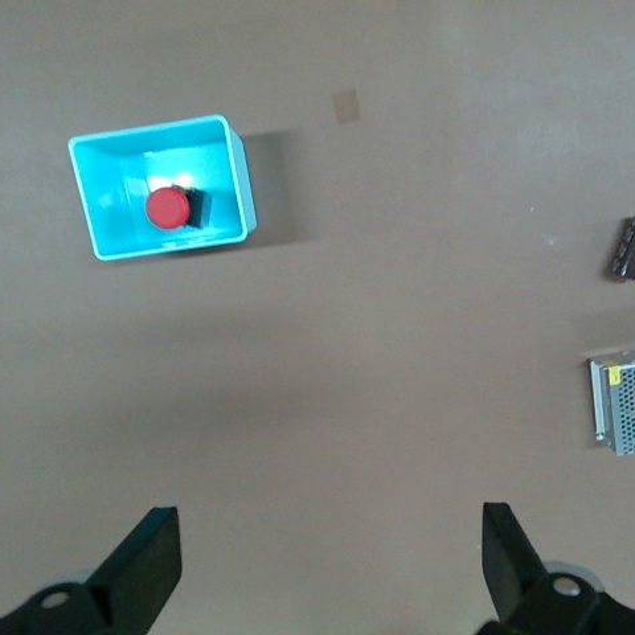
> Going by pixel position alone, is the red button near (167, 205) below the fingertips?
no
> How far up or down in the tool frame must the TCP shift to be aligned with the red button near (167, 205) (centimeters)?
14.0 cm up
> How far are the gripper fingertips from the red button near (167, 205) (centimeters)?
36.8 cm
